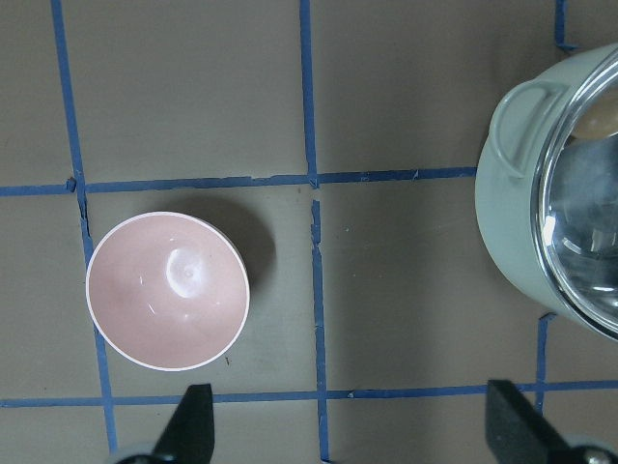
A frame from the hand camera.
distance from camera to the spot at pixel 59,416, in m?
Approximately 0.500 metres.
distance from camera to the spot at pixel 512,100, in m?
Approximately 0.327 metres.
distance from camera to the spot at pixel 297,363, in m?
Approximately 0.486 metres.
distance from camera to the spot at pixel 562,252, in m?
Approximately 0.411 metres.
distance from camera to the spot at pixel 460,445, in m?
Approximately 0.500 metres.
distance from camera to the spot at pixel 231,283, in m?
Approximately 0.451 metres.
